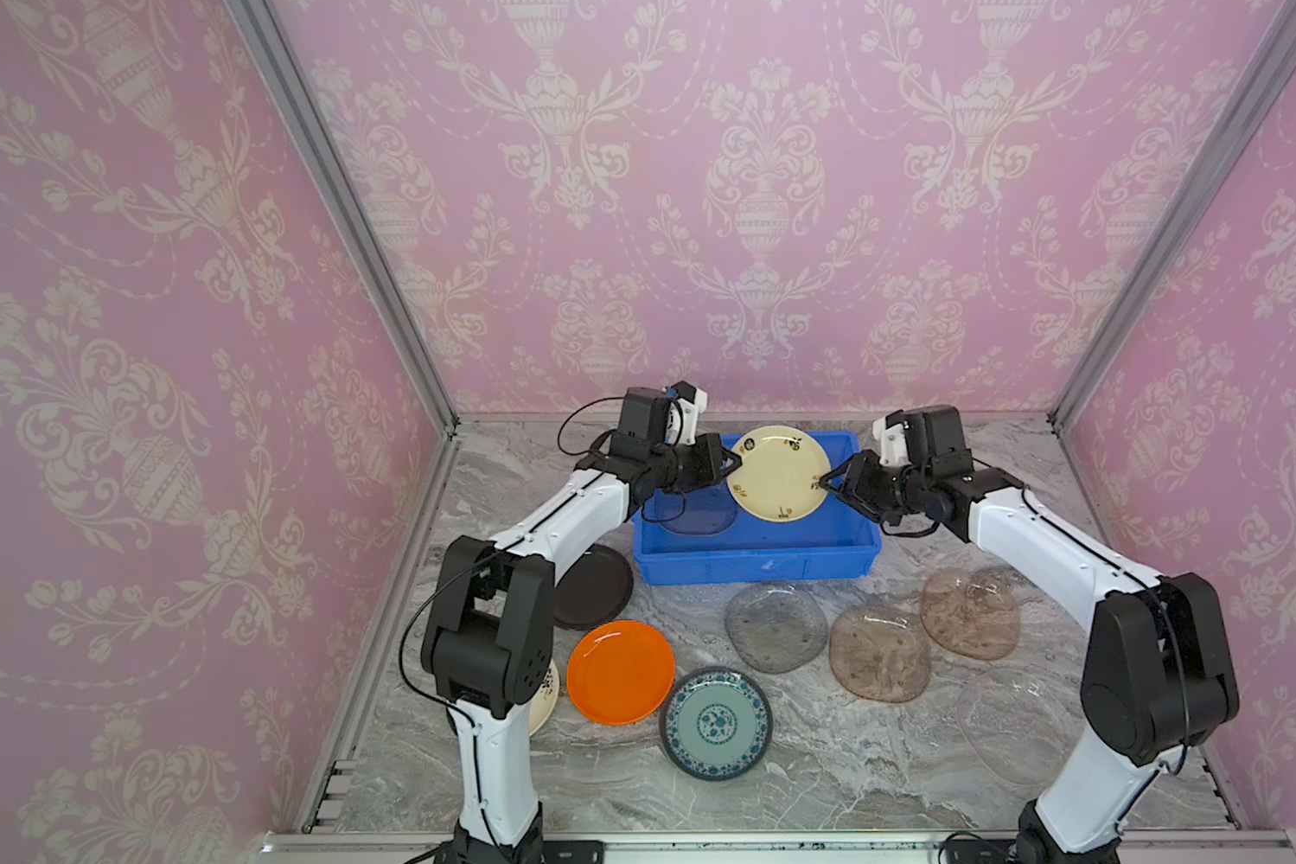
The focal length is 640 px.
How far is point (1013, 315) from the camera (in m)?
1.090
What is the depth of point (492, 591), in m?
0.573
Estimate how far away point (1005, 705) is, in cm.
88.5
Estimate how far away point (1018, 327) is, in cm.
111.4
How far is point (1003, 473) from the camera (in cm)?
68.7
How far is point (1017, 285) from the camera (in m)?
1.045
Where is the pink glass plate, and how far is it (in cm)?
(966, 614), 97.6 cm
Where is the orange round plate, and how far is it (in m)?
(630, 676), 0.896 m
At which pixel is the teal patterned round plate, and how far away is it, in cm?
(717, 724), 86.6 cm
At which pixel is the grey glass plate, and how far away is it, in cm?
(776, 627), 96.1 cm
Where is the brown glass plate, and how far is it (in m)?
(880, 652), 0.936 m
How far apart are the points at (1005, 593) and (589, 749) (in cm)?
65.3
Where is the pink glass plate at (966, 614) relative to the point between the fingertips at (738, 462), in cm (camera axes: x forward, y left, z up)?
3.4, -34.6, -23.0
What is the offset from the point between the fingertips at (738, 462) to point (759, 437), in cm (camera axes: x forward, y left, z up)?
0.8, -3.1, 3.7
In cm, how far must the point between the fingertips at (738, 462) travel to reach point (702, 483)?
10.8
